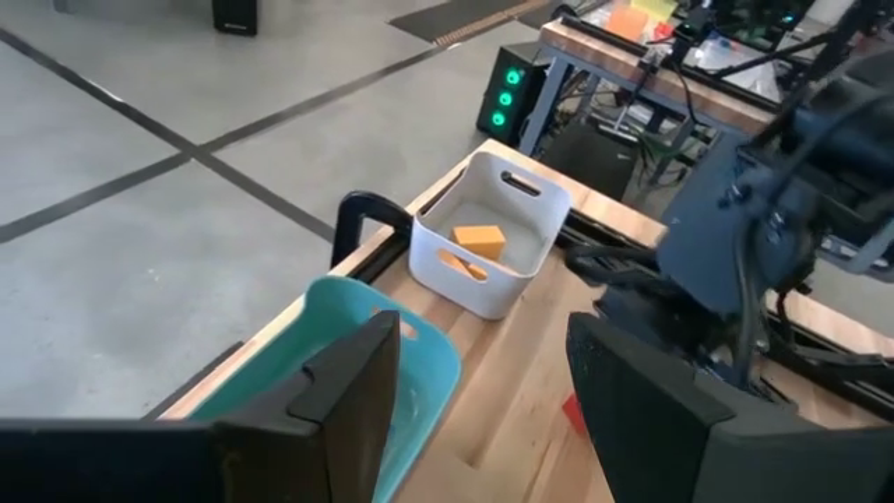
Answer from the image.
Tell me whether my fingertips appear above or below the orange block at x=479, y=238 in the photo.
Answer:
below
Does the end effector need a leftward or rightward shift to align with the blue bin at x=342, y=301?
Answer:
left
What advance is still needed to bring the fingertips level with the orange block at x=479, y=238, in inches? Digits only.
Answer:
16.2
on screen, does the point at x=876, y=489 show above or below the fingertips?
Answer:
below
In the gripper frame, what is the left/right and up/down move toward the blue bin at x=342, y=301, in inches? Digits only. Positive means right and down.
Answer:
-4.0, 4.4
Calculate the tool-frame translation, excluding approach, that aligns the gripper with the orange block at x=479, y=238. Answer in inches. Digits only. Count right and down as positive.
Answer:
0.9, 4.2
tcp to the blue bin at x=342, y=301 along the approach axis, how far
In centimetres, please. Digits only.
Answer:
25.0
